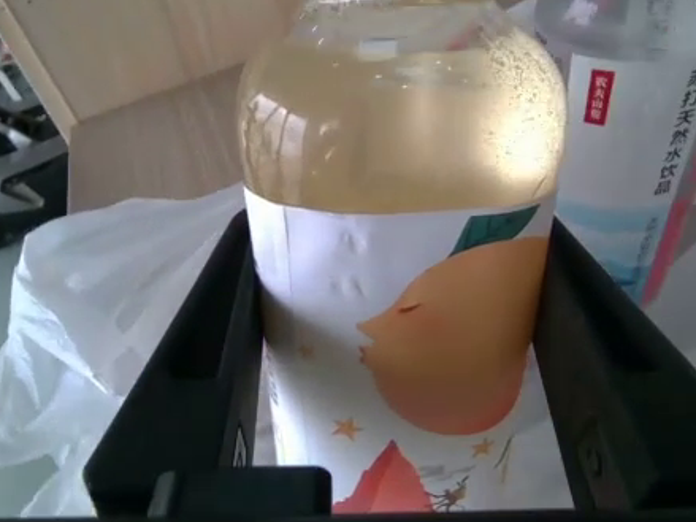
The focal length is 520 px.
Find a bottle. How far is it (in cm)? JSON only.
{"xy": [401, 103], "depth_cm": 8.3}
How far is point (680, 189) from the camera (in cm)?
16.2
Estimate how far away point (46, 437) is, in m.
0.13
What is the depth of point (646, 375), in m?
0.08
